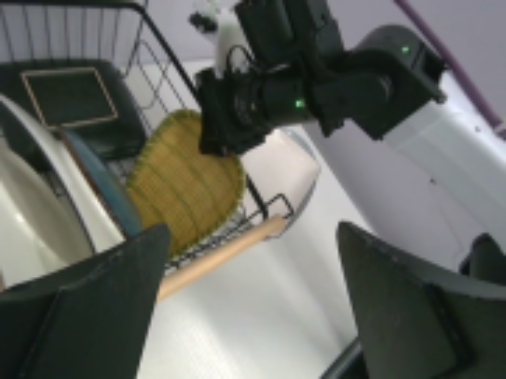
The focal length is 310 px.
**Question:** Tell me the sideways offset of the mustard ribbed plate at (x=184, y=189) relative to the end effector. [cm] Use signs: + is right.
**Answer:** -9.9

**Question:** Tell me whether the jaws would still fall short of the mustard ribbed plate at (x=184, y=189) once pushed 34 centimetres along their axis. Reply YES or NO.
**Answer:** NO

